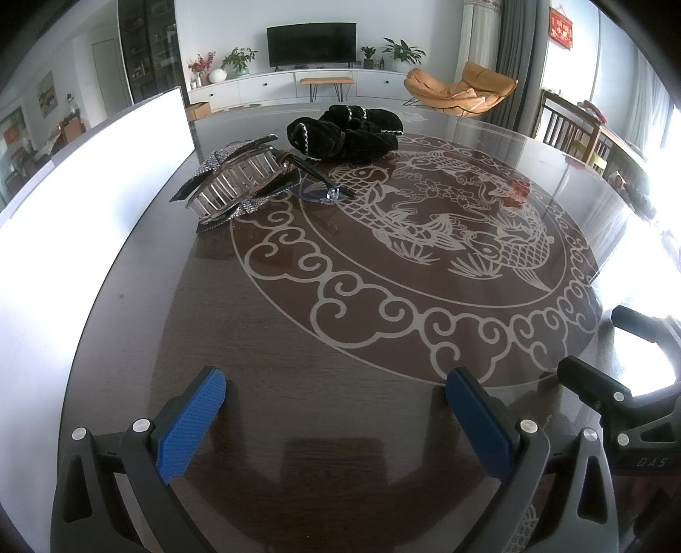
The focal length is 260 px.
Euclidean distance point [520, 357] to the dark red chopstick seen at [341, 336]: No dark red chopstick visible.
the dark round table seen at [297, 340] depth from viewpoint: 12.4 centimeters.
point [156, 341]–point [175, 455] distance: 8.2 centimeters.
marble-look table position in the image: No marble-look table visible.
